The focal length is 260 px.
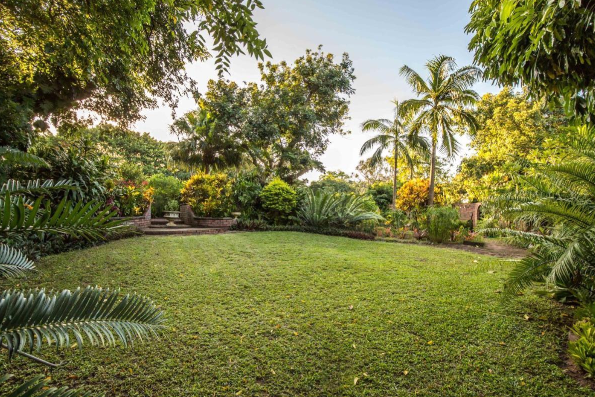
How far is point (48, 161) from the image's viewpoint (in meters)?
5.36

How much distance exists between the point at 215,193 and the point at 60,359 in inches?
312

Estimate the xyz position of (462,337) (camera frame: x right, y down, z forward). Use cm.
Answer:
(154, 129, 237)

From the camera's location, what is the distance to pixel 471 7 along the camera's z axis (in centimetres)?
314

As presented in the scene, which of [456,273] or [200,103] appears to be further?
[200,103]

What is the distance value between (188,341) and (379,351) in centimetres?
168

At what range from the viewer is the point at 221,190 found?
32.6 ft

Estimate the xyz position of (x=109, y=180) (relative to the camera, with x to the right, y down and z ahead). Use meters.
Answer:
(-4.70, -0.44, 6.40)

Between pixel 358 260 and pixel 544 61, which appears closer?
pixel 544 61

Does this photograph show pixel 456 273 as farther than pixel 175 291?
Yes

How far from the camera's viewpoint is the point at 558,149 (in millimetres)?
3785

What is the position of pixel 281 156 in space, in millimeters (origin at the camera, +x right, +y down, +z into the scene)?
(-994, -2562, 15633)

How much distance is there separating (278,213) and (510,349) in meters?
7.93

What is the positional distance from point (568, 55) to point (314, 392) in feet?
10.8

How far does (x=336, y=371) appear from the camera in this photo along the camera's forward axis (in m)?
1.96

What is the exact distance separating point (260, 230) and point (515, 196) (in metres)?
7.01

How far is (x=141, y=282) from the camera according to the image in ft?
11.5

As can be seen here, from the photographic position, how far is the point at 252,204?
9.74 m

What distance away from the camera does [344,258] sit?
5.11 metres

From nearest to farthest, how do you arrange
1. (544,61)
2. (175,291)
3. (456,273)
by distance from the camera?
(544,61) → (175,291) → (456,273)

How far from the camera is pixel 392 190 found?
2068cm

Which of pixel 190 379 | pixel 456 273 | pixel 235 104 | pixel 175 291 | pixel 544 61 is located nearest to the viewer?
pixel 190 379

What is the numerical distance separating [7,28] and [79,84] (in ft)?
4.79
